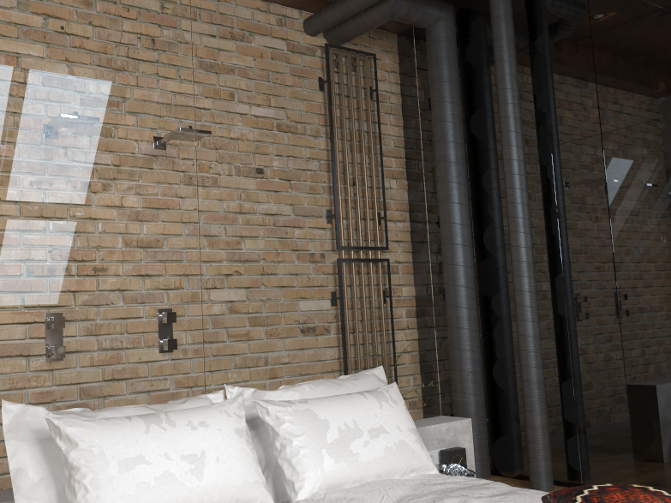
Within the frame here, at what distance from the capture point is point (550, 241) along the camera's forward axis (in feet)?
15.1

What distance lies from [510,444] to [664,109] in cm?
221

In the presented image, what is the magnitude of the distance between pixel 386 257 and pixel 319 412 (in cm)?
123

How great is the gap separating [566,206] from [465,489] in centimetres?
235

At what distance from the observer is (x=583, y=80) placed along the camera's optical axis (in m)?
4.45

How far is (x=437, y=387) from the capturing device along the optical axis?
4.08m

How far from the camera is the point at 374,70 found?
159 inches

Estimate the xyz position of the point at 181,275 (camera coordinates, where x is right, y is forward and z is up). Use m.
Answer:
(-0.66, 3.22, -0.10)

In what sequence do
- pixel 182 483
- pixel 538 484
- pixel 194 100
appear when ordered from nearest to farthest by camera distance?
pixel 182 483
pixel 194 100
pixel 538 484

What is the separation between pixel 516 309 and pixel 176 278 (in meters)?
2.19

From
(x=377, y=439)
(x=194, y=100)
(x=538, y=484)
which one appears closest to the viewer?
(x=377, y=439)

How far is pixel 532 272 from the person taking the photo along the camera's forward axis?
14.8ft

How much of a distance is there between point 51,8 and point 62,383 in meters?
1.47

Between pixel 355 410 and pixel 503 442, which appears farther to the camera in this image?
pixel 503 442

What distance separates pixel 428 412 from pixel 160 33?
91.1 inches

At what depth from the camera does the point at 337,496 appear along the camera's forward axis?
2718 millimetres

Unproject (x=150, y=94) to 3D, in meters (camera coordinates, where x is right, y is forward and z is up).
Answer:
(-0.79, 3.21, 0.67)

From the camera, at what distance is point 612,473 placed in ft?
14.1

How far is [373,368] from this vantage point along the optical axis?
3822 mm

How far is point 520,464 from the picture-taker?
15.7ft

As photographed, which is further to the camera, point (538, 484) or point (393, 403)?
point (538, 484)

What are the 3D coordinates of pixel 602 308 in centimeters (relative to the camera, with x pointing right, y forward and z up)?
(151, 434, -32)

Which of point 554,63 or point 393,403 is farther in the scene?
point 554,63
